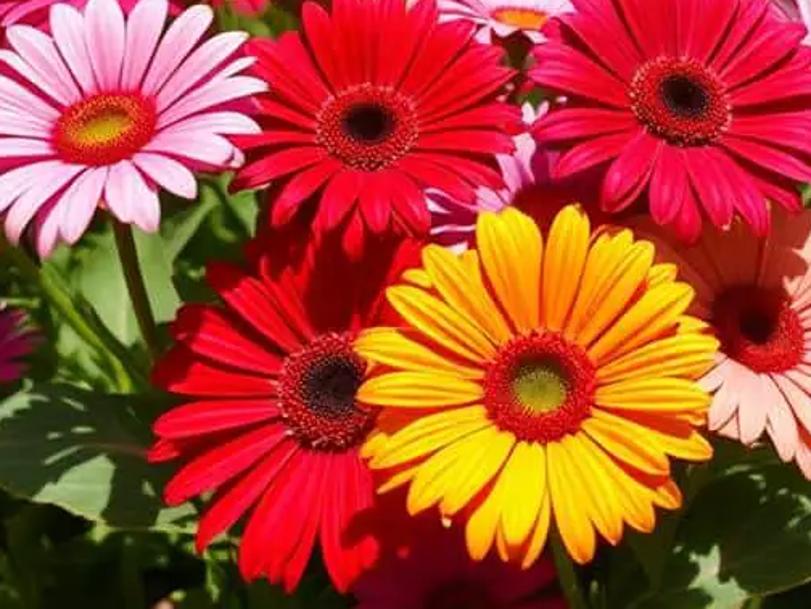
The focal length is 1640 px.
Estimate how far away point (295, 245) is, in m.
0.47
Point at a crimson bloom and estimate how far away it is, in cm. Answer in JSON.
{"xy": [684, 95], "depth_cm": 48.6}
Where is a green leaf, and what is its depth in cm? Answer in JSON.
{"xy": [68, 456], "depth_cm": 51.0}
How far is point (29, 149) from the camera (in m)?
0.44
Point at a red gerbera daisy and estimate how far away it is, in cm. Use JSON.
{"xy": [279, 408], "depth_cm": 46.4}
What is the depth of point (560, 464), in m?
0.42
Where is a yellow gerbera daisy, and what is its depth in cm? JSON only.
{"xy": [538, 384], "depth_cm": 43.8}
